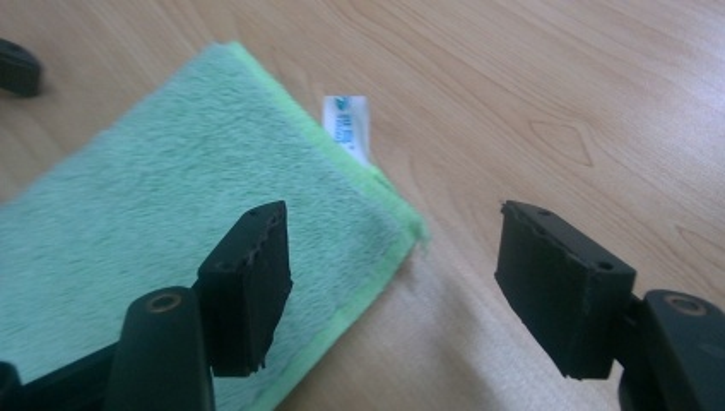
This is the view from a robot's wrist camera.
(1) By how much does the camera's distance to pixel (662,33) exceed its distance to pixel (633,165)?
Solution: 2.9 cm
(2) By how much does the camera's distance to pixel (211,83) exceed its distance to pixel (573,235)?
Solution: 9.3 cm
(3) By how much does the camera's distance to pixel (96,247) exceed its distance to pixel (173,319)?
Solution: 8.5 cm
(4) From this vantage point, how far off is pixel (377,346)?
Solution: 12.8 cm
(5) Give an estimate of the distance between pixel (96,247) and pixel (633,165).
Solution: 22.0 cm
(6) Pixel (377,346) and pixel (211,83): distance?
Solution: 13.7 cm
